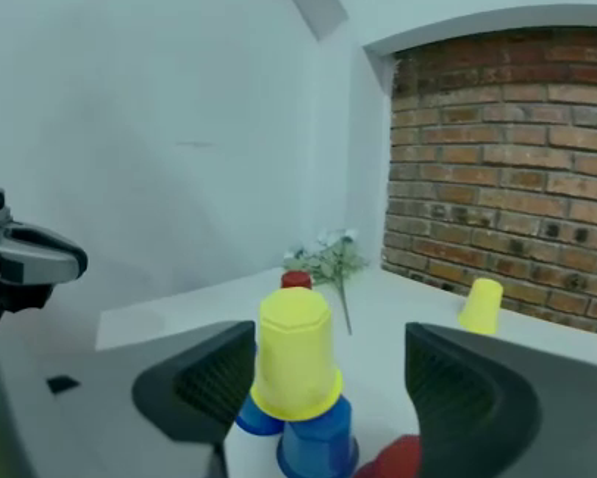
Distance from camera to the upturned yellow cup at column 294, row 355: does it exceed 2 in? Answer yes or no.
yes
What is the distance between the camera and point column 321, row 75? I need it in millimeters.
600
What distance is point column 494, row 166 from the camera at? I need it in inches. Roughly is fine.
17
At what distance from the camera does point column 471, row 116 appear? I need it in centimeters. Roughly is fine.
45
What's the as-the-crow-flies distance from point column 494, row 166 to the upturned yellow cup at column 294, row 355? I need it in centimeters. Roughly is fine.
67
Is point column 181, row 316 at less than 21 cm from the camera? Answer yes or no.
no
